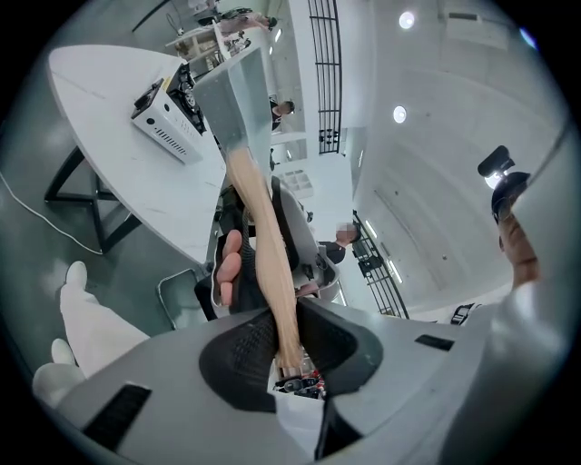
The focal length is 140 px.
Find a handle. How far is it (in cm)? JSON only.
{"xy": [263, 245], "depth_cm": 9.5}
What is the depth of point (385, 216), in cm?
540.8
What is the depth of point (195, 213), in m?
0.444
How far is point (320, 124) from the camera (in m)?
3.823
